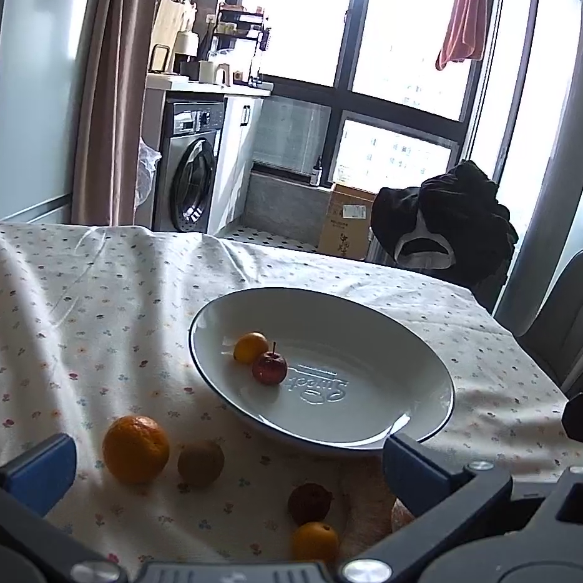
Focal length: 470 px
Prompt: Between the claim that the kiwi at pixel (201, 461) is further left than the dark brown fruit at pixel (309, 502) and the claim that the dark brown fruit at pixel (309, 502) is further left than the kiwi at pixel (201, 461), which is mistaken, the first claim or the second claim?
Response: The second claim

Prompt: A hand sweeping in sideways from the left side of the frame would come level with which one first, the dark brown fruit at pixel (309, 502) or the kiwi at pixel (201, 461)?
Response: The kiwi

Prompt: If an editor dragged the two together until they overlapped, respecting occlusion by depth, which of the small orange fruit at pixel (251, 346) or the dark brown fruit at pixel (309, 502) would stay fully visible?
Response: The dark brown fruit

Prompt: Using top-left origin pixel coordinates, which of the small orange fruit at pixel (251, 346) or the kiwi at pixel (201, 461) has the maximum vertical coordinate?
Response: The kiwi

